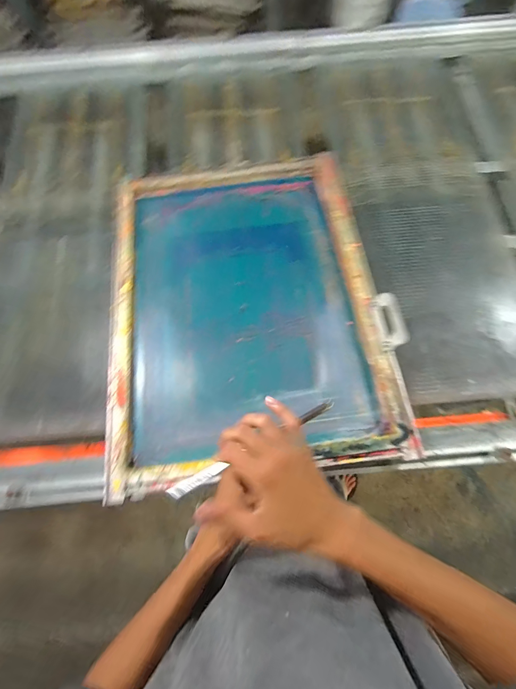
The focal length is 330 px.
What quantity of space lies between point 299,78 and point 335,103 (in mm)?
157

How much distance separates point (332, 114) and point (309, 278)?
1.836ft

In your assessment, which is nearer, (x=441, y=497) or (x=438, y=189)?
(x=438, y=189)

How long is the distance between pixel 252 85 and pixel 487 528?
1.83 metres

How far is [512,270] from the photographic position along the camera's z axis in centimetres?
79.6

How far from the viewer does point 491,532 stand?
4.308ft

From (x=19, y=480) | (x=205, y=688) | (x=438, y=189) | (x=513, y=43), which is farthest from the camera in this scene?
(x=513, y=43)

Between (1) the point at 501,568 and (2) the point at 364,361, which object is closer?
(2) the point at 364,361

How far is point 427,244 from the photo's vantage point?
2.720 ft

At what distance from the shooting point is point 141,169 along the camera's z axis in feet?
3.36

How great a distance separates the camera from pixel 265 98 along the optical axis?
1028 millimetres

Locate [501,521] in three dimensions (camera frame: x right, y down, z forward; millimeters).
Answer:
(973, 703, 1321)

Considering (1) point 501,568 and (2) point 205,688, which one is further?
(1) point 501,568

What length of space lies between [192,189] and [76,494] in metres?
0.80

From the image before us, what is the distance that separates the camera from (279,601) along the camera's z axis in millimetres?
341

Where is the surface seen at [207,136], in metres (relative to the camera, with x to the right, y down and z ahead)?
(-0.152, -0.629, 1.004)

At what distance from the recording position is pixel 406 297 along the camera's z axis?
80.2cm

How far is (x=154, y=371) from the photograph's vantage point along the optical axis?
27.70 inches

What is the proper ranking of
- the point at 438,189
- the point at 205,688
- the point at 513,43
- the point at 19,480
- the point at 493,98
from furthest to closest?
the point at 513,43 → the point at 493,98 → the point at 438,189 → the point at 19,480 → the point at 205,688

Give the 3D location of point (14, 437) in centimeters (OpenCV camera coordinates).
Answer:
(-51.7, 19.7, 70.4)

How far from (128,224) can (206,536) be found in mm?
759

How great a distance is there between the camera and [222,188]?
932 millimetres

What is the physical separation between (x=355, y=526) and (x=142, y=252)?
747 mm
